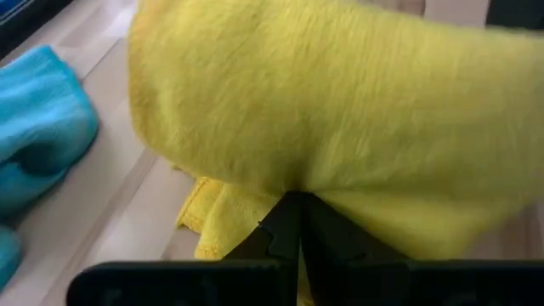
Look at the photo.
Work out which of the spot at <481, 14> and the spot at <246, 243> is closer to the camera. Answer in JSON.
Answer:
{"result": "spot at <246, 243>"}
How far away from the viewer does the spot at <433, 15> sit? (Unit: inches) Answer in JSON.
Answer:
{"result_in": 6.4}
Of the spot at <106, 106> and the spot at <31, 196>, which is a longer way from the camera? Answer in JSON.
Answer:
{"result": "spot at <106, 106>"}
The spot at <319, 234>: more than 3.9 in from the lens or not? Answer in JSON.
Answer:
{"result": false}
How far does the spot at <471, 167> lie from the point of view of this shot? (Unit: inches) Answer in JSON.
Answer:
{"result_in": 3.0}
